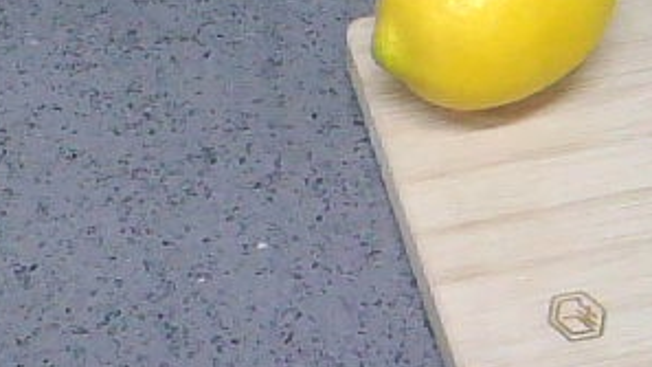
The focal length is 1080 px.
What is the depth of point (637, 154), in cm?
36.4
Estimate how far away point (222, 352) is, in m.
0.345
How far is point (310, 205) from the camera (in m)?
0.379
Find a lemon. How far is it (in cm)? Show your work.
Pixel: (495, 1)
Edge pixels: (378, 3), (613, 3)
Span in pixels = 613 − 378 = 235 px
Physical span ≈ 7.6 cm
Depth = focal length × physical span / span in pixels = 1080 × 7.6 / 235 = 34.9 cm
